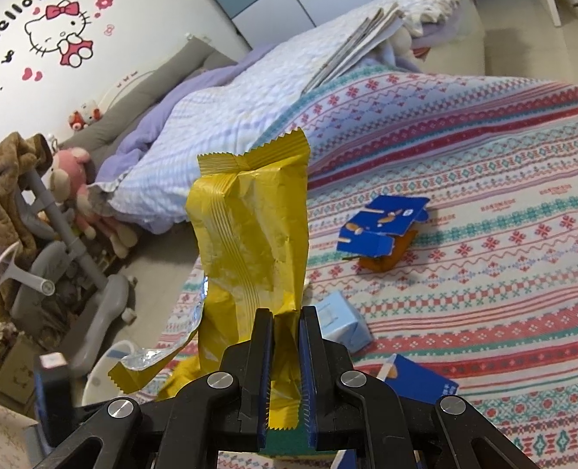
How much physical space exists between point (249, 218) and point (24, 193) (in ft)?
5.591

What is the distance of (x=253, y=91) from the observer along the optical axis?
2.975 feet

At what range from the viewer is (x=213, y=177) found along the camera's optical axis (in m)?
0.109

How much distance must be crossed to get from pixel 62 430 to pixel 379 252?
1.040 feet

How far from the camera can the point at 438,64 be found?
0.548m

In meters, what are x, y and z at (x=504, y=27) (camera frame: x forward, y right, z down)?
(1.329, 1.300, -1.244)

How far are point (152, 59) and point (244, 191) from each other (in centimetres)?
261.0

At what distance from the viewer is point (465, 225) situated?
309 mm

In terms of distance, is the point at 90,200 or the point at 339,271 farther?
the point at 90,200

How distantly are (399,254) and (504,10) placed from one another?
246.2 centimetres

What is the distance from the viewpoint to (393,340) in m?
0.268

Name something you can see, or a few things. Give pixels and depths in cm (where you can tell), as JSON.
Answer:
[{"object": "torn blue box", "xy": [383, 229], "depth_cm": 31.5}, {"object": "lilac quilt", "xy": [214, 120]}]

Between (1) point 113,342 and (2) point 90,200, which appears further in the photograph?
(2) point 90,200

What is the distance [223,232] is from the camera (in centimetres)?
10.8

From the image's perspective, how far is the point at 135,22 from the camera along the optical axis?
1965 millimetres

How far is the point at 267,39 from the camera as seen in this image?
2.400 m

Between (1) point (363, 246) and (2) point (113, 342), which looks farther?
(2) point (113, 342)

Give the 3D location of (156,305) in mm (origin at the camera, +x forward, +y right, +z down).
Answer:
(1270, -558, 300)
